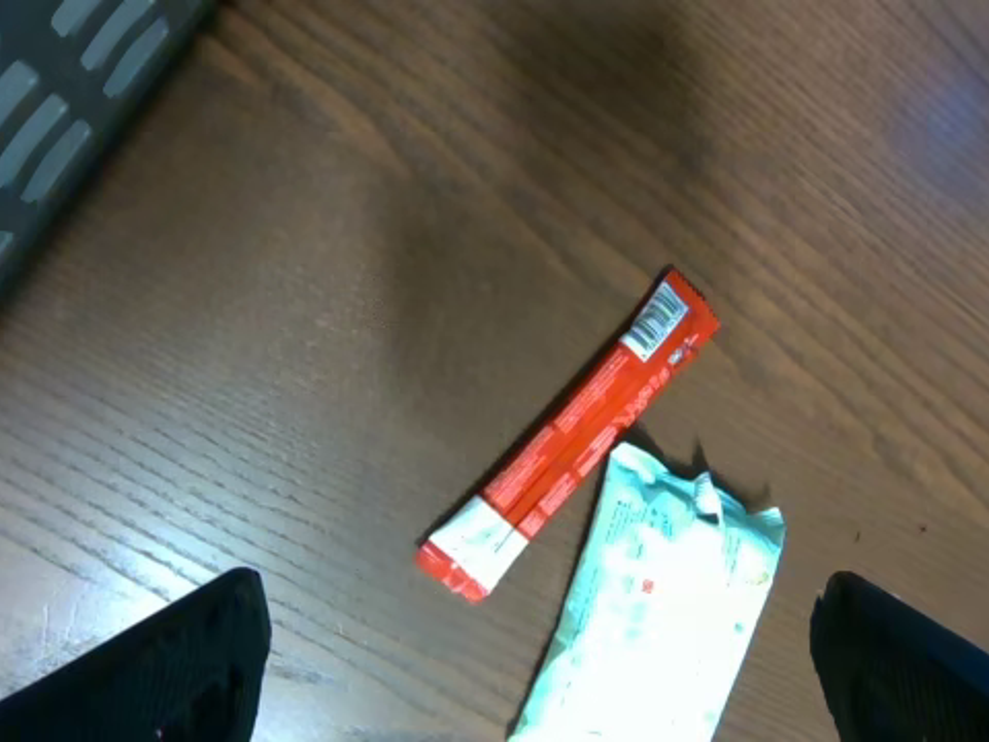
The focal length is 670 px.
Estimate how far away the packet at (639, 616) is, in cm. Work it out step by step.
Physical span ≈ 7.2 cm
Opposite edges: (569, 592), (744, 653)
Span in the image = √((744 − 569)² + (653 − 592)²) = 185 px
Depth = focal length × physical span ÷ span in the image = 670 × 7.2 ÷ 185 = 26.1 cm
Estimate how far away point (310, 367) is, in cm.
24.8
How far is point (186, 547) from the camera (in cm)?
23.7
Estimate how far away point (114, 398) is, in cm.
23.1
